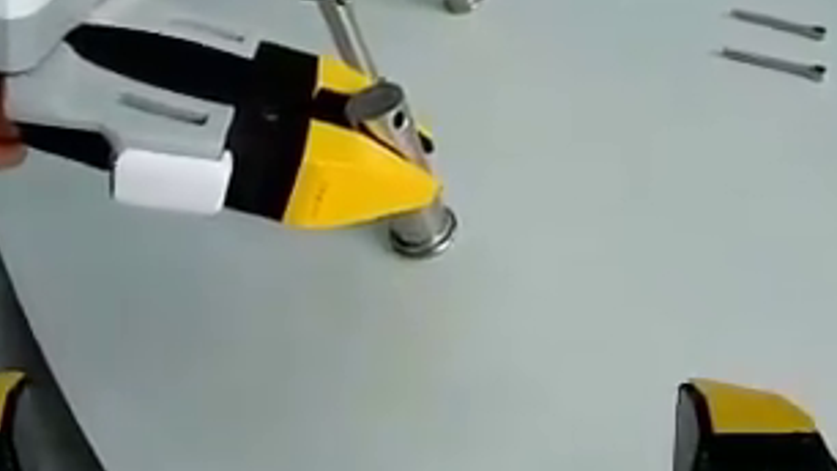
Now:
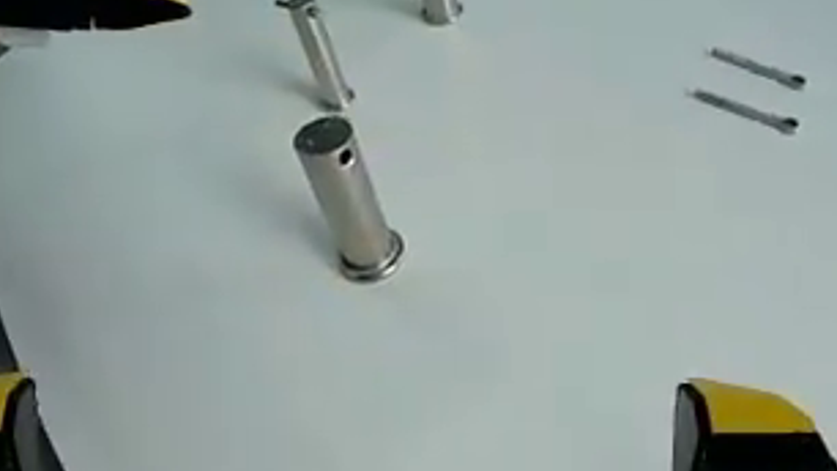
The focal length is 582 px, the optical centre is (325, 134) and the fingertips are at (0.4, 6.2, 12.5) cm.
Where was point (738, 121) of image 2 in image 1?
[767, 74]
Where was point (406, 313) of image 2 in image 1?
[453, 292]
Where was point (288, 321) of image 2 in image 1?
[332, 306]
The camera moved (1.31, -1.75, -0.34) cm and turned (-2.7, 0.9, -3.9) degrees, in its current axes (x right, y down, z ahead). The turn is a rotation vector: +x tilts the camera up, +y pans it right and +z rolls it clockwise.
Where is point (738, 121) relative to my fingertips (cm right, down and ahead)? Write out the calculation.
Same point in image 1: (767, 74)
Lens distortion: too large to triangulate
Depth by eye: about 20.9 cm
Right of the camera: about 18.2 cm
Down from the camera: about -0.6 cm
Offset = (right, down, depth) - fingertips = (18.2, -0.6, 20.9) - (0.4, 6.2, 12.5) = (17.8, -6.8, 8.4) cm
Is that point where the fingertips would close? no
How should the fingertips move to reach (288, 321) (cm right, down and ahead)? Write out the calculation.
Same point in image 1: (332, 306)
Lens distortion: small
Corrected for the turn = (332, 306) rotated by (2.7, -0.9, 3.9) degrees = (312, 276)
Parallax in y = 276 - 321 = -45 px
Pixels from centre = 276 - 134 = 142 px
Depth = (focal length * move down - pixels from centre * move ahead) / parallax = (582 * (-1.75) - 142 * (-0.34)) / (-45) = (-1018.5 - (-48.28)) / (-45) = -970.22 / (-45) = 21.6 cm
Right of the camera: about -1.4 cm
Down from the camera: about 7.2 cm
Offset = (right, down, depth) - fingertips = (-1.4, 7.2, 21.6) - (0.4, 6.2, 12.5) = (-1.8, 1.0, 9.1) cm
Is that point where the fingertips would close? no
